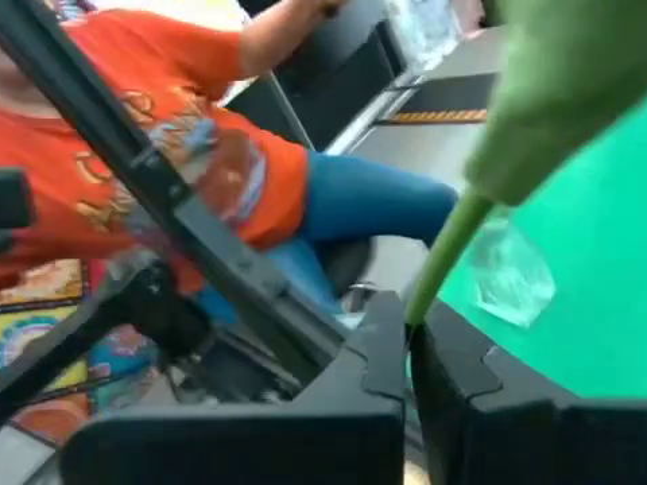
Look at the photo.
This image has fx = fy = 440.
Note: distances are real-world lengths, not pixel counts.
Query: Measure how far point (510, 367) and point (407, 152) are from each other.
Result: They're about 93.9 in apart.
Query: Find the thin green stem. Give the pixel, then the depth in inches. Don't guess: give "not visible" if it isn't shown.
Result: (445, 256), 3.3 in
